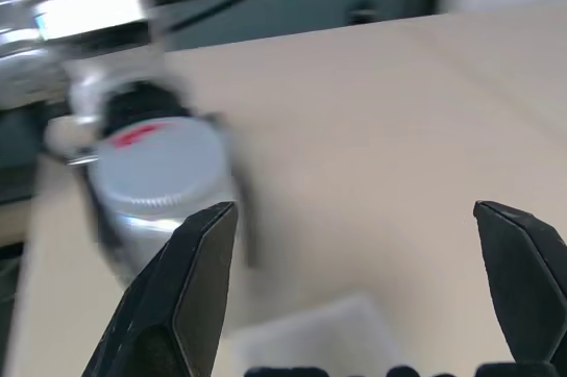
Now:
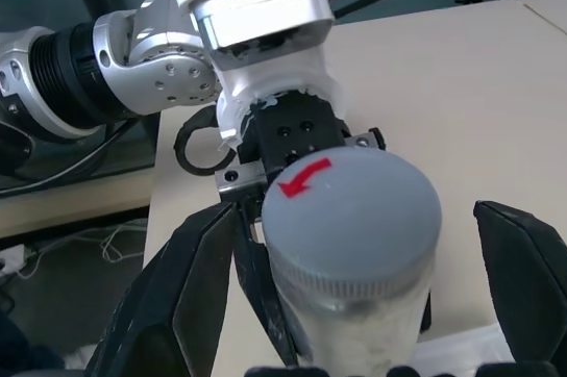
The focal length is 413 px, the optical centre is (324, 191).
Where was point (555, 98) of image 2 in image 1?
[424, 105]
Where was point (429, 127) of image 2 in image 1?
[315, 133]
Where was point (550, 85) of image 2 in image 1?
[421, 95]
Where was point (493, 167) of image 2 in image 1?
[369, 164]
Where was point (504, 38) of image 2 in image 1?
[385, 55]
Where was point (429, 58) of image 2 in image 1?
[318, 73]
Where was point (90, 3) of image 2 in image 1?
out of view
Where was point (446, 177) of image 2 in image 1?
[328, 175]
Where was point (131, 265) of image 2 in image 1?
hidden
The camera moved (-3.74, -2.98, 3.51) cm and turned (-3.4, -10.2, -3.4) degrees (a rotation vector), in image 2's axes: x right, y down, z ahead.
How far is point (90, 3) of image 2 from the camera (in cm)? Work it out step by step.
Same point in image 1: out of view, so can't triangulate
Depth by eye ≈ 118.7 cm
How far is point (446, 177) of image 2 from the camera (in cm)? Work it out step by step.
Same point in image 1: (328, 175)
Lens distortion: small
Corrected for the turn = (328, 175) rotated by (3.4, 10.2, 3.4) degrees = (404, 152)
Disparity in x = 404 - 446 = -42 px
Pixels from centre = 404 - 324 = 80 px
Depth = (focal length × move right - pixels from centre × move ahead) / disparity = (413 × (-3.74) - 80 × 3.51) / (-42) = (-1544.62 - 280.8) / (-42) = -1825.42 / (-42) = 43.5 cm
